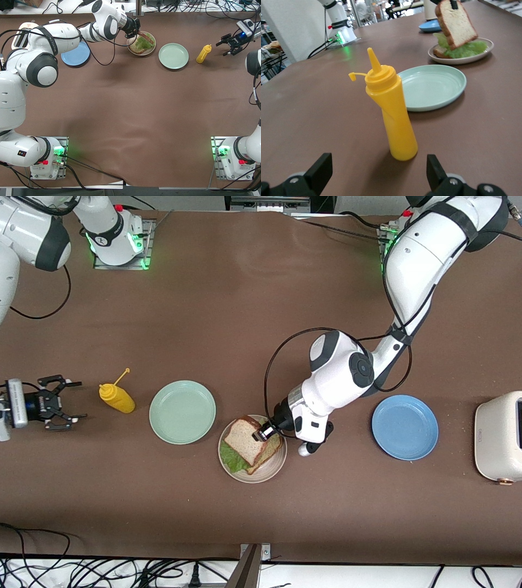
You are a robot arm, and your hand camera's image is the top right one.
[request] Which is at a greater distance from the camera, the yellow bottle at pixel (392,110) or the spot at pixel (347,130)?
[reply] spot at pixel (347,130)
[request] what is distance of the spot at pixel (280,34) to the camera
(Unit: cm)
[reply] 102.8
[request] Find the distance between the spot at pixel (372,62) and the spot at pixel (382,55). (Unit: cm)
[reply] 55.9
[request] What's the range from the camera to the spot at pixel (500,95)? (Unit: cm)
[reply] 32.9
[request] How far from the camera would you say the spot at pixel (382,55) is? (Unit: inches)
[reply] 28.7
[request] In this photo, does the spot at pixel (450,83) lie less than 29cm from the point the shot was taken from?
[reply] Nope.
